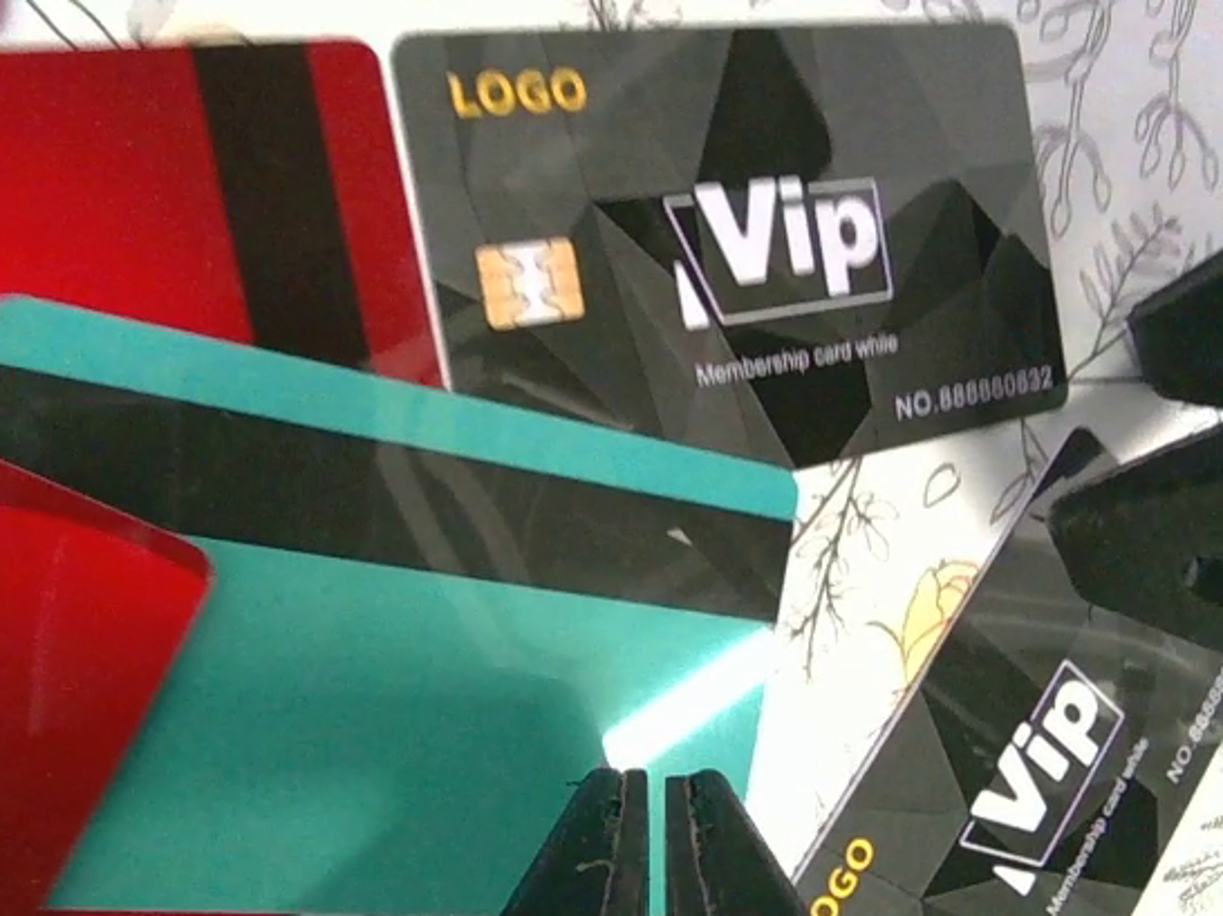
If the red VIP card @ x=160, y=184 and the thin credit card @ x=733, y=229 were packed into a tray keeping their left-to-right order from the photo, which end would the thin credit card @ x=733, y=229 go in, left or right?
Right.

Were the red VIP card @ x=160, y=184 exchanged with an item placed at the very middle of the picture, in which direction, left or right, would the item be carried?
Left.

